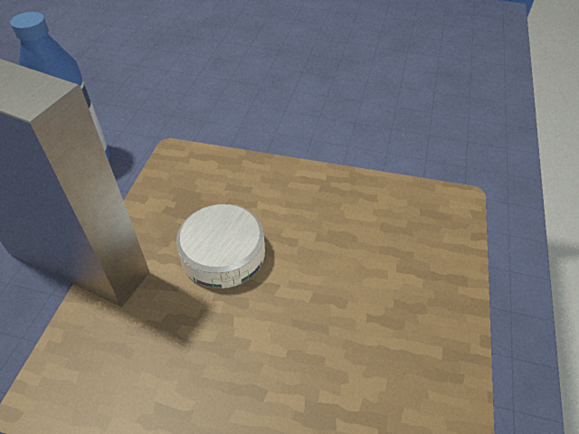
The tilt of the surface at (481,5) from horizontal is 0 deg.
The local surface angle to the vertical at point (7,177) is 0 deg.
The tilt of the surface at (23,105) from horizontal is 0 deg.
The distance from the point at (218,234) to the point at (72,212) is 149 millimeters.
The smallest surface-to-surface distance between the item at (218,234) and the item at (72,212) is 32 millimeters.
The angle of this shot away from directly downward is 41 deg.
